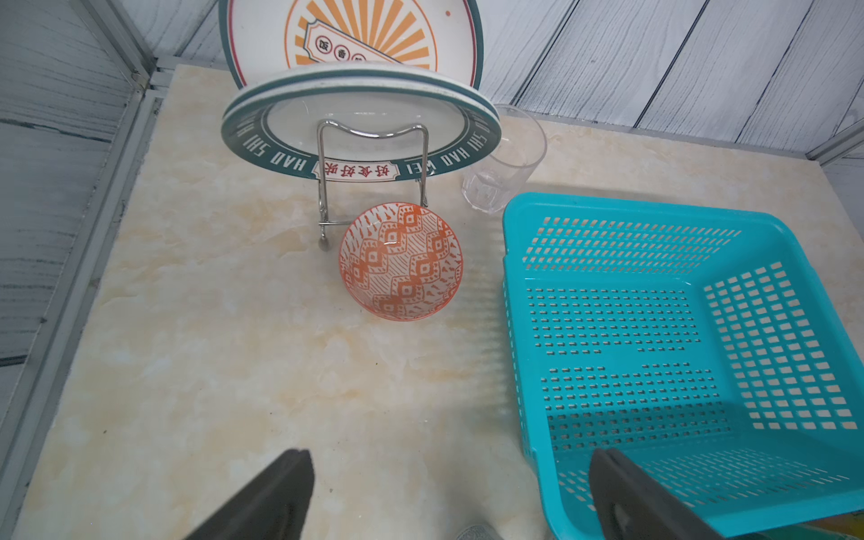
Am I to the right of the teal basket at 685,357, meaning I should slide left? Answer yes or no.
No.
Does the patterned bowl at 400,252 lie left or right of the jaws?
Should be left.
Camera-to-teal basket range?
About 37 centimeters.
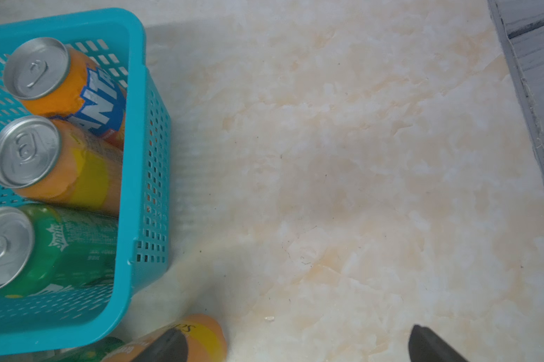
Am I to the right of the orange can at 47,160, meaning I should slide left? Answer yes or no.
Yes.
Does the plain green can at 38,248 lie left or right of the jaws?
Should be left.
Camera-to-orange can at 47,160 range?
About 17 centimeters.
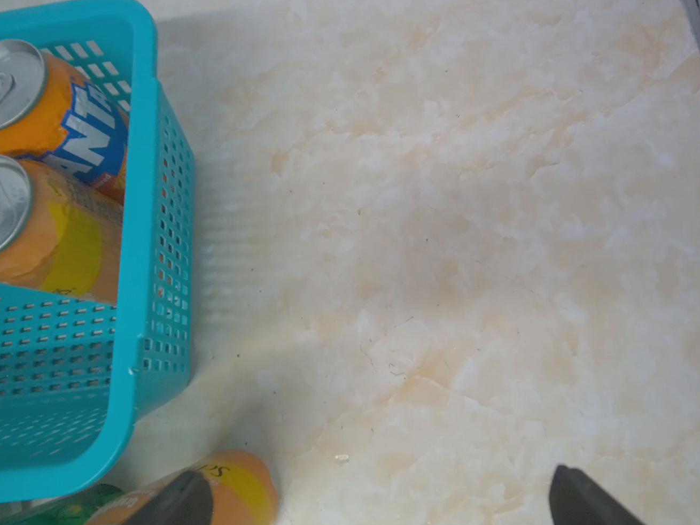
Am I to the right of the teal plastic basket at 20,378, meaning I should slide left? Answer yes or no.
Yes.
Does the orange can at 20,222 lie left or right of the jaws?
Should be left.
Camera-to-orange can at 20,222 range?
About 18 centimeters.
